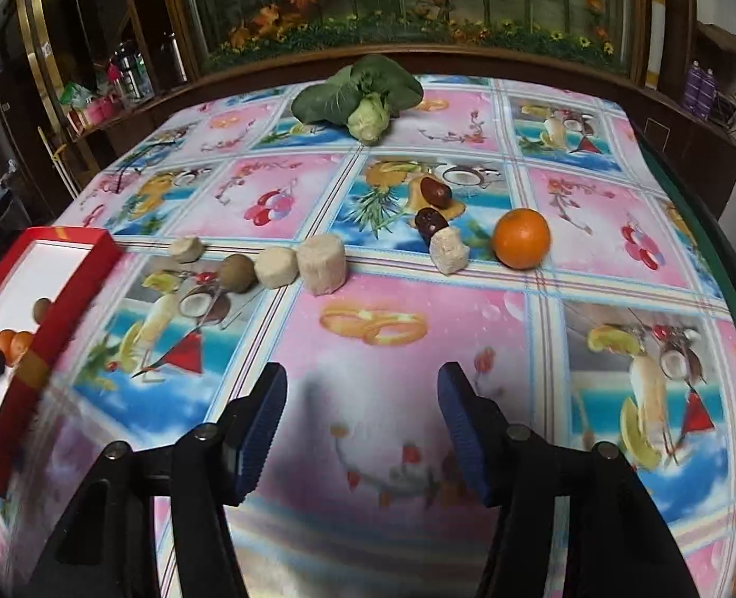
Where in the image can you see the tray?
[74,288]

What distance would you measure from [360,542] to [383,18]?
129.1 cm

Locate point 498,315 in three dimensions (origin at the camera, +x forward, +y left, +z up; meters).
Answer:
(0.155, -0.066, -0.009)

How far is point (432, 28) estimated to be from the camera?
2.620 ft

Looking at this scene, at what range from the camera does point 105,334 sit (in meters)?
0.172

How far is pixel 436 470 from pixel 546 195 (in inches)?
8.28

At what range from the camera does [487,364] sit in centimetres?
14.0

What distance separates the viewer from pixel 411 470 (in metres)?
0.114

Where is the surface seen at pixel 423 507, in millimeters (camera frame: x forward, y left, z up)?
(104, -21, -80)

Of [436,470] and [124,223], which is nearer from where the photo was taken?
[436,470]

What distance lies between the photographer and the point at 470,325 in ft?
0.503

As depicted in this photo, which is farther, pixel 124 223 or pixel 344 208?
pixel 124 223

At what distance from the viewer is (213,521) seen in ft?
0.153

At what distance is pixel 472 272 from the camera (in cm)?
17.4

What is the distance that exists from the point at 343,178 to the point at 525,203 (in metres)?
0.144

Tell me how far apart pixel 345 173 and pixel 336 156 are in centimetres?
3.7

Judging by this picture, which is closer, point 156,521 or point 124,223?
point 156,521

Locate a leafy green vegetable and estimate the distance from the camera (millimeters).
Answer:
(358, 94), 264 millimeters

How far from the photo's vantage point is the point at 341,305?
169mm

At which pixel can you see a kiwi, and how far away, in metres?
(238, 272), 0.170 metres
